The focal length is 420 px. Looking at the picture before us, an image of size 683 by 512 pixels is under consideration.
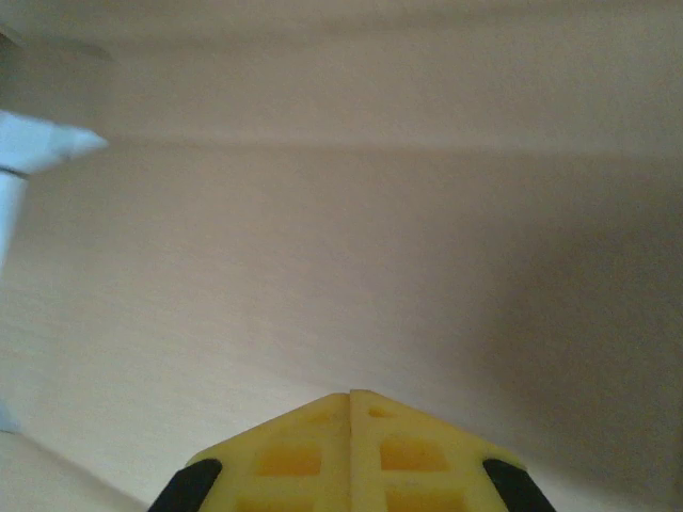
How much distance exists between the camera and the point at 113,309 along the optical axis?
8.10 inches

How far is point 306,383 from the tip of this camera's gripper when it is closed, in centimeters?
6.8

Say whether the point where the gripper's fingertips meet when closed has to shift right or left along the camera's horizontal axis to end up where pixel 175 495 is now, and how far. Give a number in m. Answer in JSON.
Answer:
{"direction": "left", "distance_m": 0.024}

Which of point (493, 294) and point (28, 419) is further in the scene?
point (28, 419)

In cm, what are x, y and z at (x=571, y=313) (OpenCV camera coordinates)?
(7.0, 1.6, 12.7)

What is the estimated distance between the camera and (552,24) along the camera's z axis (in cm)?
14.4

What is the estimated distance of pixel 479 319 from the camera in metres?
0.137

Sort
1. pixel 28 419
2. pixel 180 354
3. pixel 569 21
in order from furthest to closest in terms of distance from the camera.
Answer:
pixel 28 419, pixel 180 354, pixel 569 21

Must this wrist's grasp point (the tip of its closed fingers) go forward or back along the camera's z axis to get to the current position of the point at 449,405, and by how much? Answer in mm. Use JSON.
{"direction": "forward", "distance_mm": 43}

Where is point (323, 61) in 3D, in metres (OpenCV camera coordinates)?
(-0.007, -0.085, 0.180)

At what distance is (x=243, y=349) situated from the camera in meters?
0.173

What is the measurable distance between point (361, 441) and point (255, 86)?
0.171 metres

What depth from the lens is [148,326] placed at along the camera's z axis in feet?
0.640

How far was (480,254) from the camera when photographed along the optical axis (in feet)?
0.463

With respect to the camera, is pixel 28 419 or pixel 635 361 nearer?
pixel 635 361

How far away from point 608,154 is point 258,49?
153mm

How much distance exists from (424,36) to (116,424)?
0.213 metres

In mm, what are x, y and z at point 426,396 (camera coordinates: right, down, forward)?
(28, 45, 140)

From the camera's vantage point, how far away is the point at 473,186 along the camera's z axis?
146 millimetres

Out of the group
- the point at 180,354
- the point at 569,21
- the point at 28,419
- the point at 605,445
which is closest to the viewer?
the point at 605,445

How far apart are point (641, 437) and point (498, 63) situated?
4.99 inches

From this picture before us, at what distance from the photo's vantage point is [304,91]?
7.13 inches

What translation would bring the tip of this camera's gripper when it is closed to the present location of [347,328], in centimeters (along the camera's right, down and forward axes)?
(0.0, -1.0, 6.3)

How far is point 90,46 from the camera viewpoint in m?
0.248

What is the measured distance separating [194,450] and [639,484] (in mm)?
155

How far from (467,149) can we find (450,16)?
0.181ft

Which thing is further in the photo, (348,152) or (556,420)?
(348,152)
